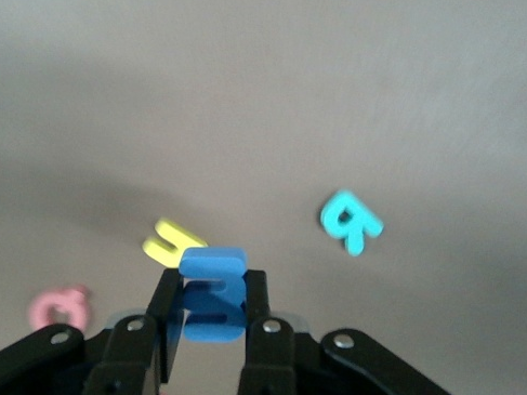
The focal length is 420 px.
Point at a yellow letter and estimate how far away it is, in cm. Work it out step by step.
Position in the image: (173, 239)
Edge pixels: (162, 264), (184, 229)
Size in pixels = √((184 - 162)² + (264 - 229)²) = 41 px
Actual size ≈ 2.5 cm
Distance = focal length × actual size / size in pixels = 420 × 2.5 / 41 = 25.6 cm
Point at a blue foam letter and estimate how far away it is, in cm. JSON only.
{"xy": [212, 295], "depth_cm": 14.7}
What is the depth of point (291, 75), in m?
0.243
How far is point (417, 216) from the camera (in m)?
0.257
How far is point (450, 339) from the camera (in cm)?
27.0
